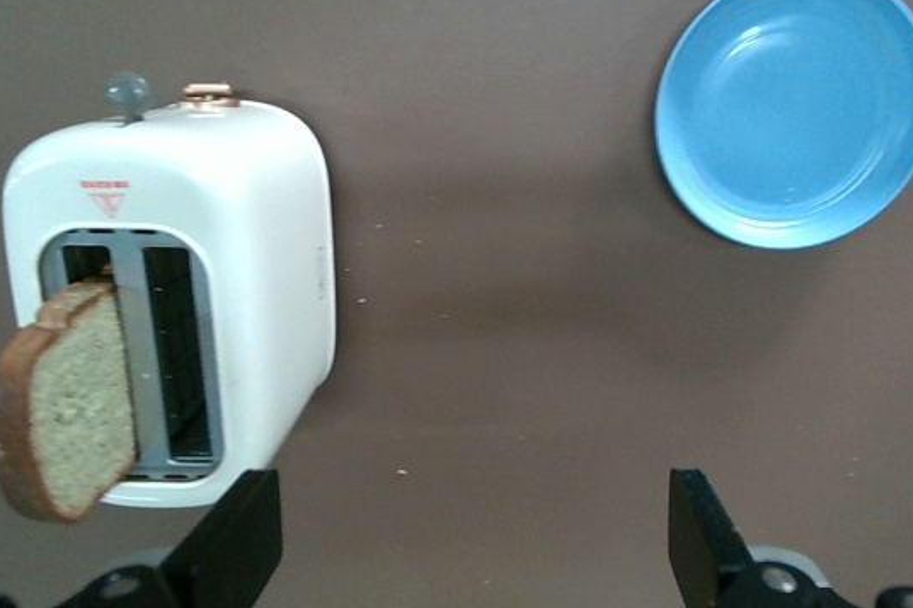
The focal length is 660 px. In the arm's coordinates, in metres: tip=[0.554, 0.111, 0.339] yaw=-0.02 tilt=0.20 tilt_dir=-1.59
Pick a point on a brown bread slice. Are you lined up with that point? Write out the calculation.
Brown bread slice: at (60, 418)
Spot straight below the gripper: (503, 183)
Error right in the picture ~ -0.207 m
Error up in the picture ~ -0.061 m
Picture right, in the arm's axes = (cos(yaw), sin(yaw)) = (cos(-0.02), sin(-0.02)) = (1.000, -0.020)
Picture up, in the arm's axes = (-sin(yaw), cos(yaw)) = (0.020, 1.000)
Move = error right * picture right + error up * picture up = -0.207 * (1.000, -0.020) + (-0.061) * (0.020, 1.000) = (-0.208, -0.057) m
Target = tip + move = (0.554, 0.111) + (-0.208, -0.057) = (0.346, 0.054) m
Distance to move = sqrt((-0.208)**2 + (-0.057)**2) = 0.216 m
Lined up (within 0.02 m)? 0.216 >= 0.02, so no
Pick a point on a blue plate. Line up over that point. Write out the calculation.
Blue plate: at (798, 94)
Spot straight below the gripper: (503, 183)
Error right in the picture ~ 0.217 m
Error up in the picture ~ 0.061 m
Picture right, in the arm's axes = (cos(yaw), sin(yaw)) = (cos(-0.02), sin(-0.02)) = (1.000, -0.020)
Picture up, in the arm's axes = (-sin(yaw), cos(yaw)) = (0.020, 1.000)
Move = error right * picture right + error up * picture up = 0.217 * (1.000, -0.020) + 0.061 * (0.020, 1.000) = (0.218, 0.057) m
Target = tip + move = (0.554, 0.111) + (0.218, 0.057) = (0.772, 0.168) m
Distance to move = sqrt(0.218**2 + 0.057**2) = 0.225 m
Lined up already (within 0.02 m)? 0.225 >= 0.02, so no
